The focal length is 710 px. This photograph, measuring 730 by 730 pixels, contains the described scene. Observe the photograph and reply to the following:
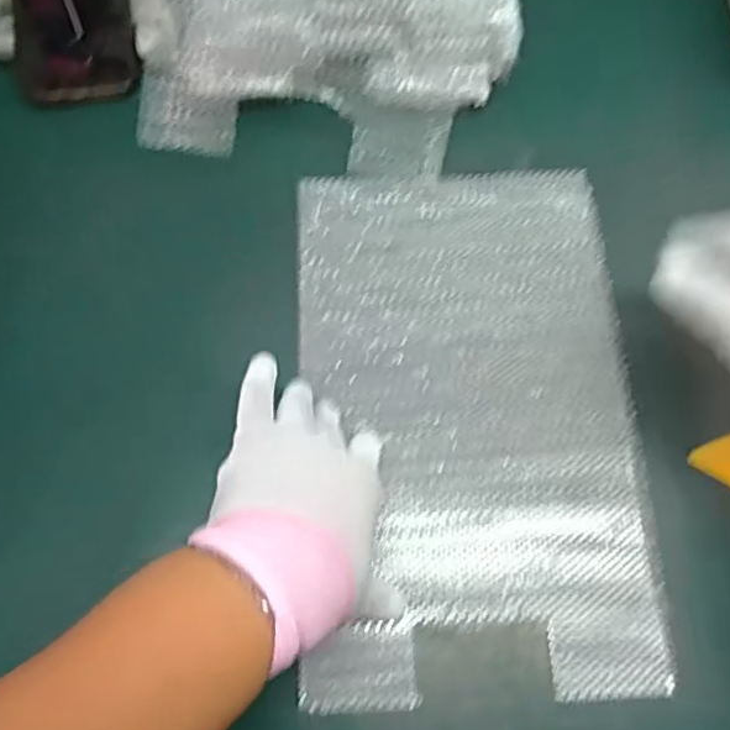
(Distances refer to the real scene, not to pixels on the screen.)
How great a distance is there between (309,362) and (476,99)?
0.219 meters

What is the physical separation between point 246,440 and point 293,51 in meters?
0.263

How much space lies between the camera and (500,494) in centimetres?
42.1

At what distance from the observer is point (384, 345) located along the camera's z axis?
0.450m

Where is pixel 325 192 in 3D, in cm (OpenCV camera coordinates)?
(-2.6, -11.7, 48.5)

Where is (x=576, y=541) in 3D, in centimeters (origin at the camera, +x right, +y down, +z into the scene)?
(12.2, 10.2, 40.9)

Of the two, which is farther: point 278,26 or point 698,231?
point 278,26

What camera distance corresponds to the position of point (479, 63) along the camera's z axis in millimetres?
479

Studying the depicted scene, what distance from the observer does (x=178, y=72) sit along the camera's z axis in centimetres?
46.2

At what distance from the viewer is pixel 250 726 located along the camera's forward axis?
37.0 centimetres

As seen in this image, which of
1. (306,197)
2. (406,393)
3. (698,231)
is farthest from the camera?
(306,197)

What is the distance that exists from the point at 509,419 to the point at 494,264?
0.105 m

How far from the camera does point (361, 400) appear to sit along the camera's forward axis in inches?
17.22

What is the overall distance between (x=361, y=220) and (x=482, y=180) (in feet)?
0.300

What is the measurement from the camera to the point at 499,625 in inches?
15.61

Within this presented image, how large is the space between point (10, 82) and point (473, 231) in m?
0.348

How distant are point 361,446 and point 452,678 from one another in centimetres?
13.7

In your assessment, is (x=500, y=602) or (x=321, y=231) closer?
(x=500, y=602)

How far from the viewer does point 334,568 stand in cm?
30.7

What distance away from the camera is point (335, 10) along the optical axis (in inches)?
18.19

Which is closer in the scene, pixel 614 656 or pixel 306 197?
pixel 614 656

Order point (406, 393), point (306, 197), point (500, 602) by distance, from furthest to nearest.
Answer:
point (306, 197), point (406, 393), point (500, 602)

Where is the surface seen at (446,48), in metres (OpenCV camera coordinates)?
(0.054, -0.205, 0.463)
